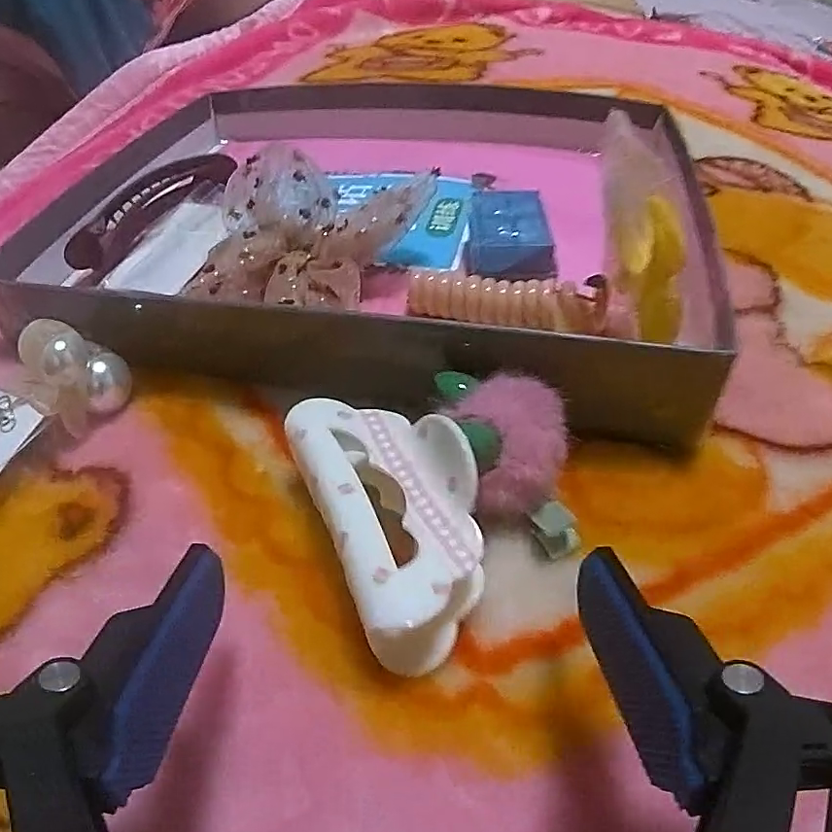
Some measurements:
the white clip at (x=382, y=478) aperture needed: 3.5 cm
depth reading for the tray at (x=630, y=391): 16.4 cm
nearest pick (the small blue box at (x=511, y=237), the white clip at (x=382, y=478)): the white clip
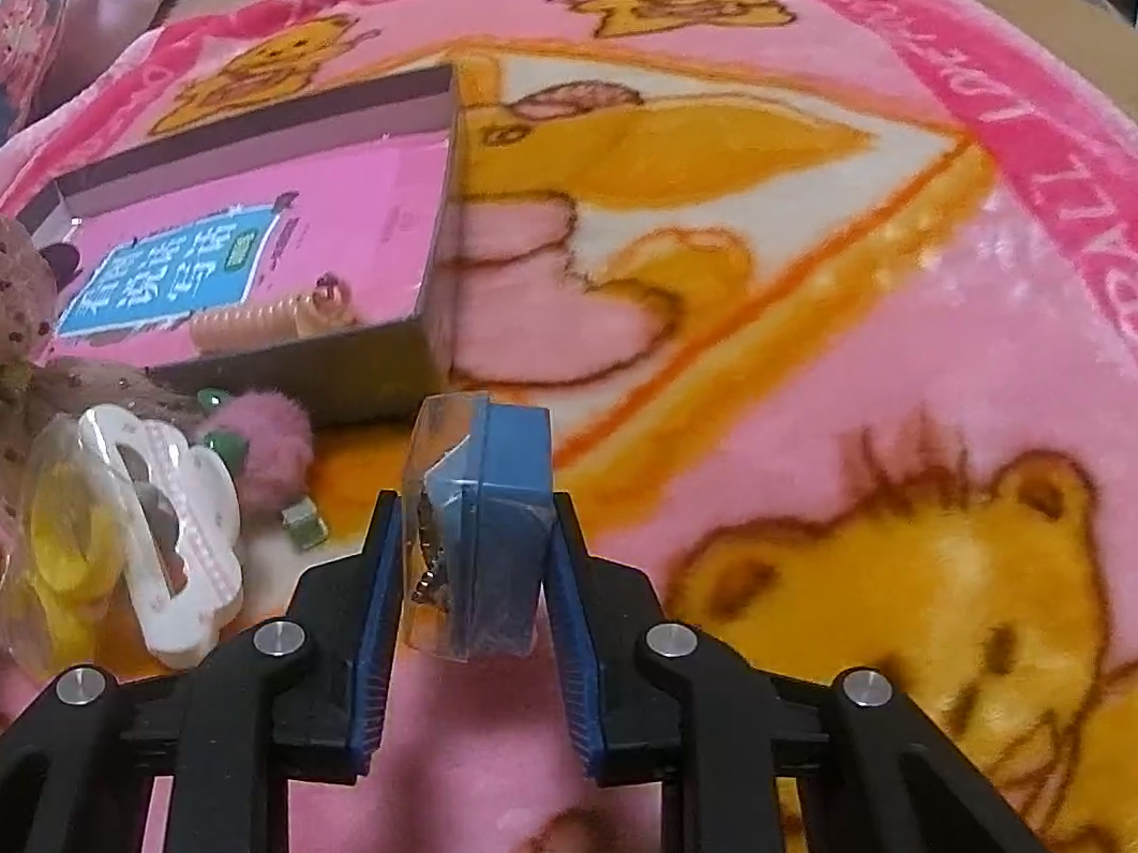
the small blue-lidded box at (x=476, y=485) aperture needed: 2.5 cm
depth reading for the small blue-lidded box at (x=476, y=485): 10.3 cm
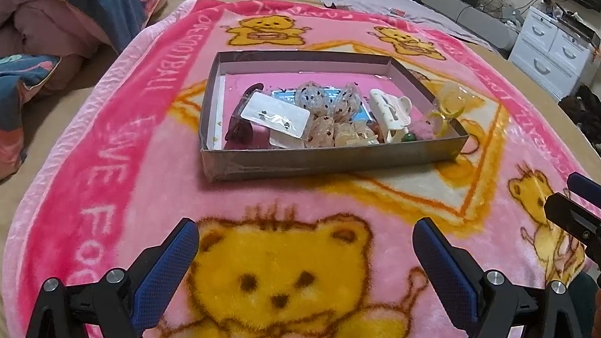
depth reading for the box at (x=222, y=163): 22.3 cm
